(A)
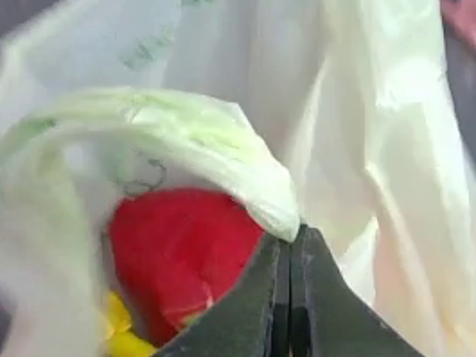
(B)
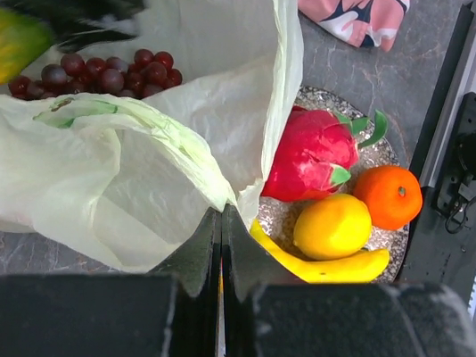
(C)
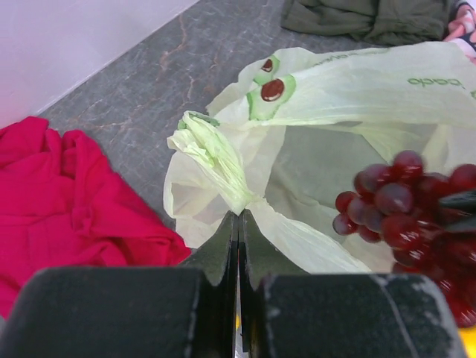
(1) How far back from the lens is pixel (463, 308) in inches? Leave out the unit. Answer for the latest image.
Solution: 5.9
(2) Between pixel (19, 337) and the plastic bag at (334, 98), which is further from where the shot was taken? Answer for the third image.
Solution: plastic bag at (334, 98)
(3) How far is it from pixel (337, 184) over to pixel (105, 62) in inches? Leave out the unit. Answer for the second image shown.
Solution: 9.6
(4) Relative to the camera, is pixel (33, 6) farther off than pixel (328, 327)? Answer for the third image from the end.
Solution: yes
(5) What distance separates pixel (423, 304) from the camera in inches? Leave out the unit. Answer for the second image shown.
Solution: 1.3
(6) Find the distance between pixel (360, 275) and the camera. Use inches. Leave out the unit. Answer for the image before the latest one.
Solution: 13.5
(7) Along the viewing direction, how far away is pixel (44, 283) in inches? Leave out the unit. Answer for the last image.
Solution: 1.3
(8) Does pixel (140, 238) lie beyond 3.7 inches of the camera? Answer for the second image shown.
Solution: yes
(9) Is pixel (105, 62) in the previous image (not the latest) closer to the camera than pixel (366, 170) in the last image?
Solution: no
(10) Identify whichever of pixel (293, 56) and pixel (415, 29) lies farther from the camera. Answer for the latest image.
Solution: pixel (415, 29)
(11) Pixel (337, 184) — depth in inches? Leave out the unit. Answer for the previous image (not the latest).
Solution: 12.8
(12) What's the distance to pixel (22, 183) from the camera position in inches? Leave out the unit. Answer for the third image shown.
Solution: 15.1
